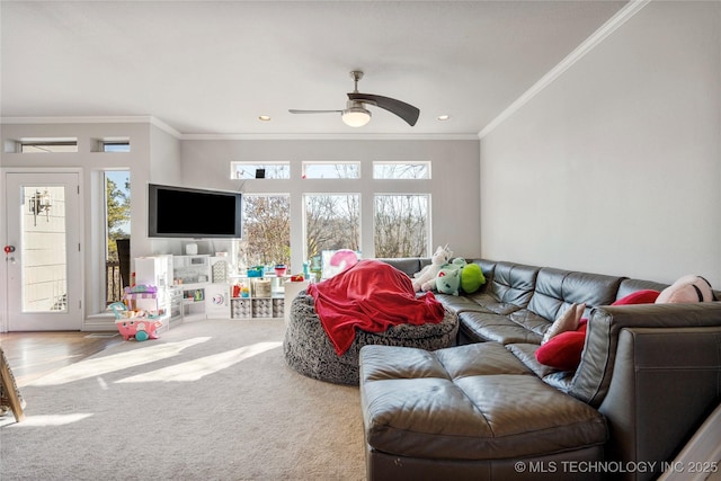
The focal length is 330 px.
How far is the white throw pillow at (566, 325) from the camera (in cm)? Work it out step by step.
Endpoints: (580, 303), (542, 344)
Actual size ≈ 31.3 cm
Size in the image = sqrt((580 - 542)^2 + (344 - 303)^2) = 56 px
Depth = focal length * actual size / size in the image = 330 * 31.3 / 56 = 184.4 cm
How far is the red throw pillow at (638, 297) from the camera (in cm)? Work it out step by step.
Endpoints: (615, 300), (657, 297)
Actual size ≈ 21.8 cm
Size in the image = sqrt((657 - 615)^2 + (300 - 297)^2) = 42 px
Depth = focal length * actual size / size in the image = 330 * 21.8 / 42 = 171.3 cm
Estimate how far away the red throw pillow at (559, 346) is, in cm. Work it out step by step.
Endpoints: (535, 357), (587, 326)
Actual size ≈ 29.0 cm
Size in the image = sqrt((587 - 535)^2 + (357 - 326)^2) = 61 px
Depth = focal length * actual size / size in the image = 330 * 29.0 / 61 = 156.9 cm
